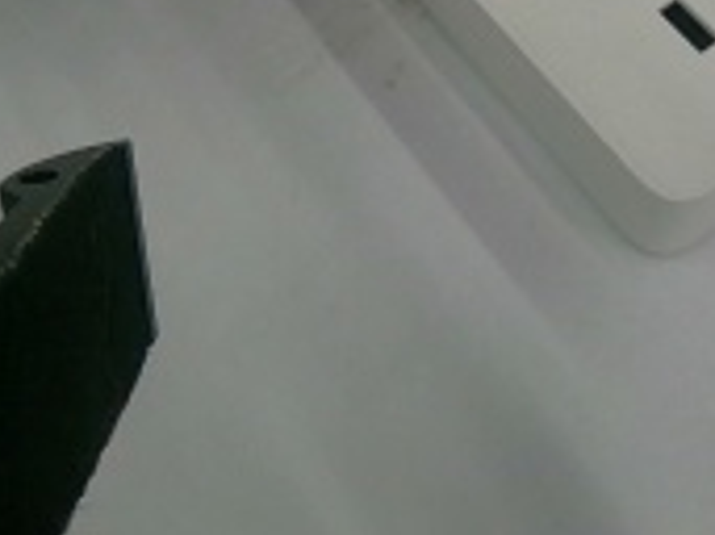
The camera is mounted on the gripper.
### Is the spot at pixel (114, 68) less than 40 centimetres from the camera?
yes

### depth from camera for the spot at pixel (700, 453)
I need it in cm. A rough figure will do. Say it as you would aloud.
seventeen centimetres

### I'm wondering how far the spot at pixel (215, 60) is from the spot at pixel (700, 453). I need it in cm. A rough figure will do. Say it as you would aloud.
fourteen centimetres

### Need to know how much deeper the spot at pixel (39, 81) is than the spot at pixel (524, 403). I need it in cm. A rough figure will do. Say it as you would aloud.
five centimetres

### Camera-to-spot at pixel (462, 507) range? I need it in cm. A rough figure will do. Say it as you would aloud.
eighteen centimetres

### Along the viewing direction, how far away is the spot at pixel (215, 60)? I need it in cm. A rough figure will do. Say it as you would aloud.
twenty-two centimetres

